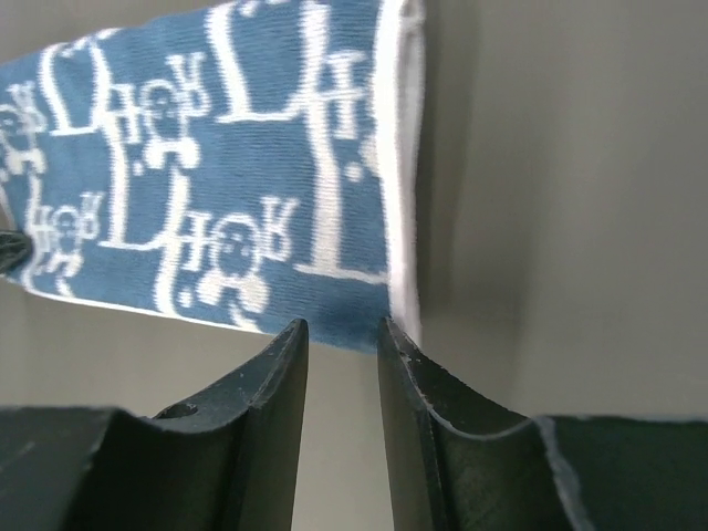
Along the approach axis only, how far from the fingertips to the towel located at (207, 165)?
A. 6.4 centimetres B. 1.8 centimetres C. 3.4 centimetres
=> A. 6.4 centimetres
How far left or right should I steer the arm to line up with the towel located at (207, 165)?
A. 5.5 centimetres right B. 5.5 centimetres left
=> B. 5.5 centimetres left
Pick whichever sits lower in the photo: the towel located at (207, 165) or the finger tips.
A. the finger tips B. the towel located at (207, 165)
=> A. the finger tips
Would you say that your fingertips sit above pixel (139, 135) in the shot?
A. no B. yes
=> A. no
